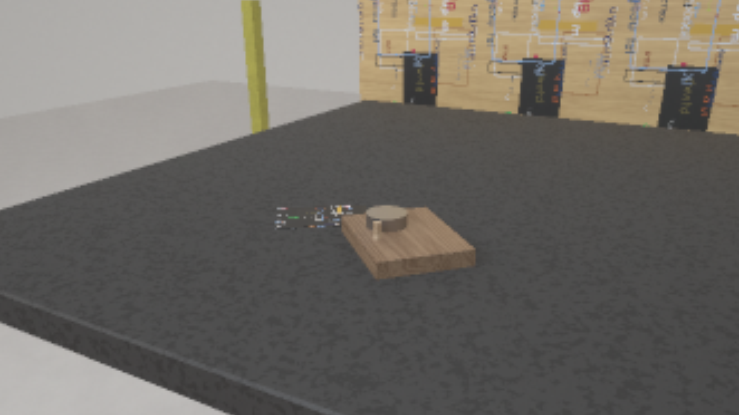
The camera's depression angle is 19°.
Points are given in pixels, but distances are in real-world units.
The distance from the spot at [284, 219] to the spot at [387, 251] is 14.2 cm.
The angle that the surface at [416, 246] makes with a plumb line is 88°.
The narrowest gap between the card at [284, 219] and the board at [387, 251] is 0.7 cm.
